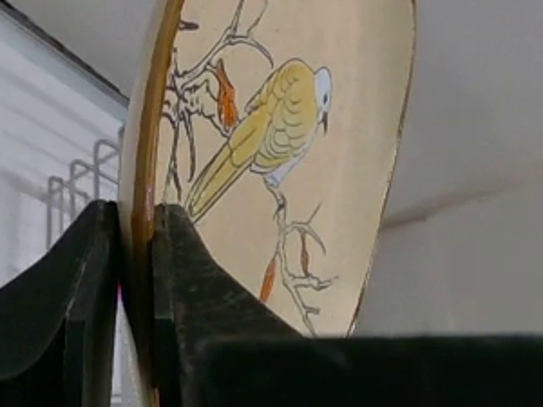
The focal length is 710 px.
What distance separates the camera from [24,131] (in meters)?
0.52

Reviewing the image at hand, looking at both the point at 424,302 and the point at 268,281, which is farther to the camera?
the point at 424,302

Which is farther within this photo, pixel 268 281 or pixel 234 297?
pixel 268 281

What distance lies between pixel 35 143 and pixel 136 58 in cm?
17.5

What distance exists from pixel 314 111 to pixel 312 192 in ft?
0.09

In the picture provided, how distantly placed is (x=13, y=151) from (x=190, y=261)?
436mm

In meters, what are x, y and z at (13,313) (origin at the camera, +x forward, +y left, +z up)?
(0.084, 0.031, -0.014)

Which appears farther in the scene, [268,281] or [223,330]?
[268,281]

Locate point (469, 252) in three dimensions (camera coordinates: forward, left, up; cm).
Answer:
(103.5, -26.8, -6.4)

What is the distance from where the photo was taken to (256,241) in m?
0.21

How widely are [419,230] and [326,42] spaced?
35.13 inches

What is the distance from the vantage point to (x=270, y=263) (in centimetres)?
21.7

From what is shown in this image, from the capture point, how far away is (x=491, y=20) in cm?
68.9

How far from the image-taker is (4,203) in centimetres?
47.9

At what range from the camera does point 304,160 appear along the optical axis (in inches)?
8.81

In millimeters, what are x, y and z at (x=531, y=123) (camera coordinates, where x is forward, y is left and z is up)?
(884, -303, 96)

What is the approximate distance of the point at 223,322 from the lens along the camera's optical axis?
0.09 meters

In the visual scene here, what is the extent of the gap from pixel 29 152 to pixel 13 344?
0.47 metres

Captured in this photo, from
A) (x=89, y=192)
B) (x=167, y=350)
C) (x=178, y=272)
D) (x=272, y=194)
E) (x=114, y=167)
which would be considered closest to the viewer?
(x=167, y=350)

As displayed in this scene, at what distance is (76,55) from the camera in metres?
0.65

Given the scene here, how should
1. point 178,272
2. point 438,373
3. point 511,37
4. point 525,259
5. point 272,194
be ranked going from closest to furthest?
1. point 438,373
2. point 178,272
3. point 272,194
4. point 511,37
5. point 525,259

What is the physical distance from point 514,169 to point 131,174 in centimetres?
93.9

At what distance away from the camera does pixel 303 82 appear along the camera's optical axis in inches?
8.27
